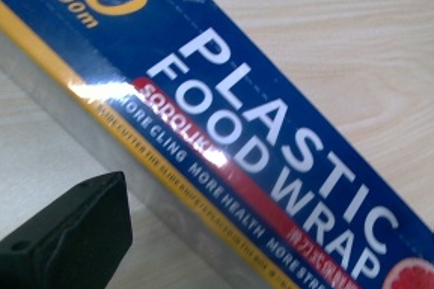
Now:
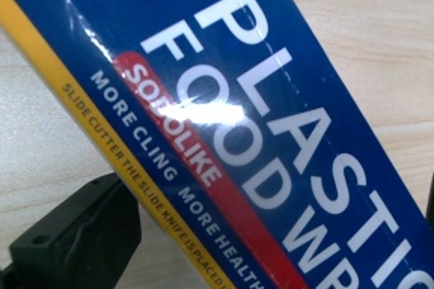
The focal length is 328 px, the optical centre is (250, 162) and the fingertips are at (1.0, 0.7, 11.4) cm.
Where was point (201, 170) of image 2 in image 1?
[202, 150]
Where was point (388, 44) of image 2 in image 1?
[324, 63]
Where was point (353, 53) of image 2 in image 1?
[298, 74]
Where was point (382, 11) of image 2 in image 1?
[313, 40]
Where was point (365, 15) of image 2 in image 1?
[301, 45]
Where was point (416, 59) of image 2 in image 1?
[349, 71]
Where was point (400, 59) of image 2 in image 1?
[336, 73]
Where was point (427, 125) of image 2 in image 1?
[371, 120]
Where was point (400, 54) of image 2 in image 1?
[335, 70]
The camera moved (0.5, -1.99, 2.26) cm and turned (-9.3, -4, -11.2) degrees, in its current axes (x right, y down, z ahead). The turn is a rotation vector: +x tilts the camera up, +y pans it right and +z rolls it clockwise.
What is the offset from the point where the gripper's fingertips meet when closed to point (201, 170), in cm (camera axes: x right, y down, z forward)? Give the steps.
Match in image 1: (202, 150)
Lens distortion: small
With the camera's turn undone = (202, 150) rotated by (9.3, 4, 11.2) degrees = (233, 89)
Parallax in y = 89 − 170 = -81 px
Pixels from centre = 89 − 162 = -73 px
Depth = (focal length × move down − pixels from centre × move ahead) / parallax = (328 × (-1.99) − (-73) × 2.26) / (-81) = (-652.72 − (-164.98)) / (-81) = -487.74 / (-81) = 6.0 cm
Right of the camera = (x − centre x) × depth / focal length = (201 − 250) × 6.0 / 328 = -0.9 cm
Down from the camera = (y − centre y) × depth / focal length = (170 − 162) × 6.0 / 328 = 0.1 cm
From the fingertips = (right, down, depth) − fingertips = (-0.9, 0.1, 6.0) − (1.0, 0.7, 11.4) = (-1.9, -0.6, -5.4) cm
If I closed now, would that point be between the fingertips? no
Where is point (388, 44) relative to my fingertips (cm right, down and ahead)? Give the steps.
Match in image 1: (324, 63)
Lens distortion: small
With the camera's turn undone = (324, 63) rotated by (9.3, 4, 11.2) degrees = (379, 19)
Parallax in y = 19 − 44 = -25 px
Pixels from centre = 19 − 162 = -143 px
Depth = (focal length × move down − pixels from centre × move ahead) / parallax = (328 × (-1.99) − (-143) × 2.26) / (-25) = (-652.72 − (-323.18)) / (-25) = -329.54 / (-25) = 13.2 cm
Right of the camera = (x − centre x) × depth / focal length = (388 − 250) × 13.2 / 328 = 5.6 cm
Down from the camera = (y − centre y) × depth / focal length = (44 − 162) × 13.2 / 328 = -4.7 cm
From the fingertips = (right, down, depth) − fingertips = (5.6, -4.7, 13.2) − (1.0, 0.7, 11.4) = (4.6, -5.4, 1.8) cm
If I closed now, would that point be between the fingertips? no
